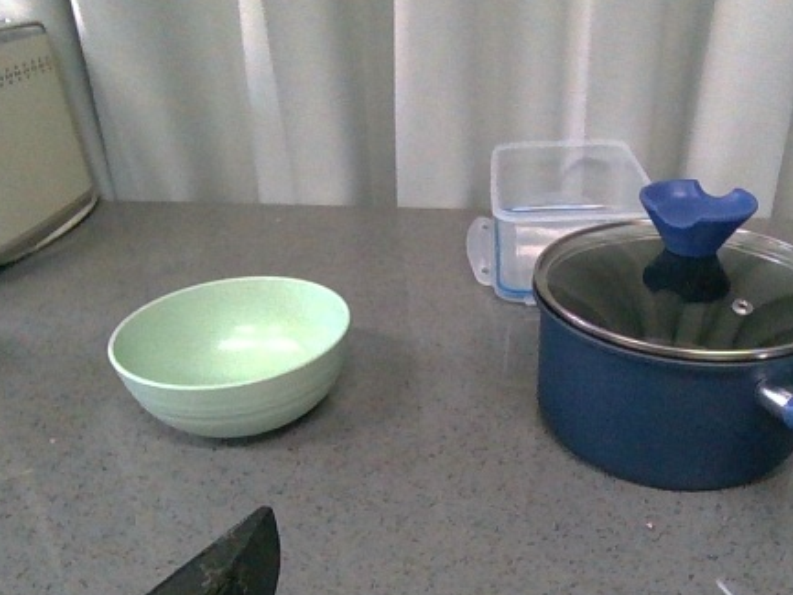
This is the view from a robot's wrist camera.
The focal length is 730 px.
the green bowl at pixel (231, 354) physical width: 12.5cm.
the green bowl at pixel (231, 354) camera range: 48.4cm.
